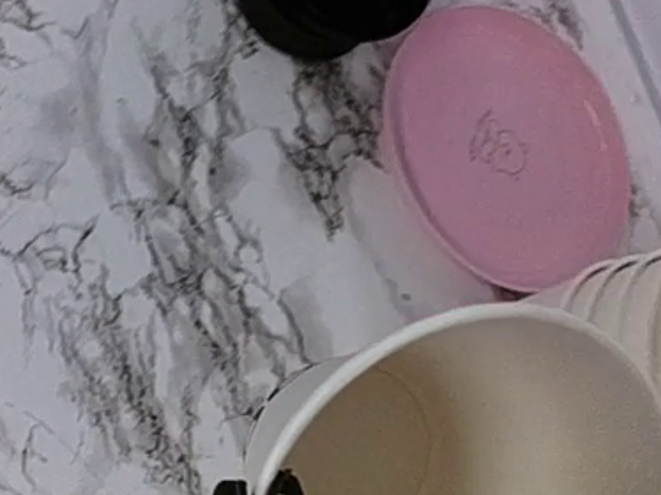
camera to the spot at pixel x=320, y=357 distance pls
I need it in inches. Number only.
13.2
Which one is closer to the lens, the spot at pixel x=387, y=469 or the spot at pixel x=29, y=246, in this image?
spot at pixel x=387, y=469
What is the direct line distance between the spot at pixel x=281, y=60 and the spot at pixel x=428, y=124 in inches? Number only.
4.0
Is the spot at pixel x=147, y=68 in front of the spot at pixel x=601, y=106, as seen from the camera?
Yes
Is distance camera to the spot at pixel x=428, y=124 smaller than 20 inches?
Yes
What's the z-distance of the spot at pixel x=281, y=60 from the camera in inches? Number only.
14.3
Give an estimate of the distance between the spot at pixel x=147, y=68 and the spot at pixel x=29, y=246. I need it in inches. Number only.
4.9
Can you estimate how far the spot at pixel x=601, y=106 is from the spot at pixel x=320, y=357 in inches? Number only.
10.8
